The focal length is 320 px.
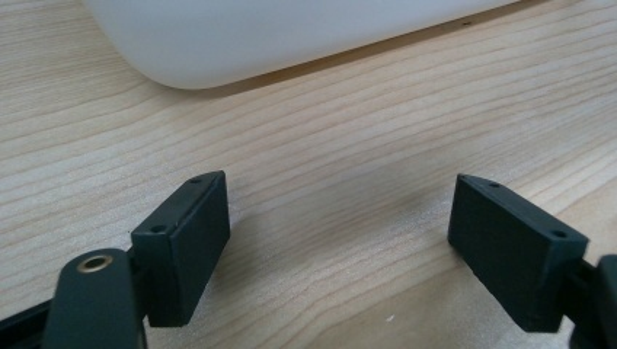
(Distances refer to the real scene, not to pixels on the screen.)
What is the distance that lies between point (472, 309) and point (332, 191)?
0.188 feet

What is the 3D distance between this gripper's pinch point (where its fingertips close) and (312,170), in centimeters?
1.3

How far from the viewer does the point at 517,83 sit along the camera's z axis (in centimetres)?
13.9

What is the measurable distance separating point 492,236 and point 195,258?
6.9 cm

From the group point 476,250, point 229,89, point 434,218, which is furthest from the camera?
point 229,89

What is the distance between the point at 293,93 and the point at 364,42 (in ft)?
0.122

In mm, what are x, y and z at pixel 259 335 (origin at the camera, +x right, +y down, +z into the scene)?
(-14, 47, 93)

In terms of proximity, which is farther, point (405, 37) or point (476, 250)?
point (405, 37)

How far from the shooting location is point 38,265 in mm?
101

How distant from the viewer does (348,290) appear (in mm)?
99

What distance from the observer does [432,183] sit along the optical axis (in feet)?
0.380

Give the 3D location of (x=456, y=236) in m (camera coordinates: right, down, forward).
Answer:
(0.047, 0.019, 0.099)

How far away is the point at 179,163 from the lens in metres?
0.120

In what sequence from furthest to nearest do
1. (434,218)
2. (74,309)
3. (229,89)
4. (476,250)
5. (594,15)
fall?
(594,15) → (229,89) → (434,218) → (476,250) → (74,309)

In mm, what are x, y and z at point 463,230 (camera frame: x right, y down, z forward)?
(42, 15, 86)

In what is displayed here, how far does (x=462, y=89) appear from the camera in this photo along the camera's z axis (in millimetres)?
138

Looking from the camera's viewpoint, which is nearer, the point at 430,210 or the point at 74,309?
the point at 74,309

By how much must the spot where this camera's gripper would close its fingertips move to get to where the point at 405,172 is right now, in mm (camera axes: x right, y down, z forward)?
(27, -8, 5)

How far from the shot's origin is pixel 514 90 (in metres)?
0.137

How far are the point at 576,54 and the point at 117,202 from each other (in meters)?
0.209

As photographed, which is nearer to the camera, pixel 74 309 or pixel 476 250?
pixel 74 309

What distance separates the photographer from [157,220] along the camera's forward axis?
67mm

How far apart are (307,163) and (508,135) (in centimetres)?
8.2

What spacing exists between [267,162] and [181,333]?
0.205 ft

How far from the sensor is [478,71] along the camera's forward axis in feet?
0.468

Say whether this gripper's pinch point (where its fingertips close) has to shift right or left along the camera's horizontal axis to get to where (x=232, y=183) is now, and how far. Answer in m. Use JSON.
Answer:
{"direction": "left", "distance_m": 0.038}

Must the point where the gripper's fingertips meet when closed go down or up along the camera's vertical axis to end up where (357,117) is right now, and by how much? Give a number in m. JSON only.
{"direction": "up", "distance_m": 0.031}
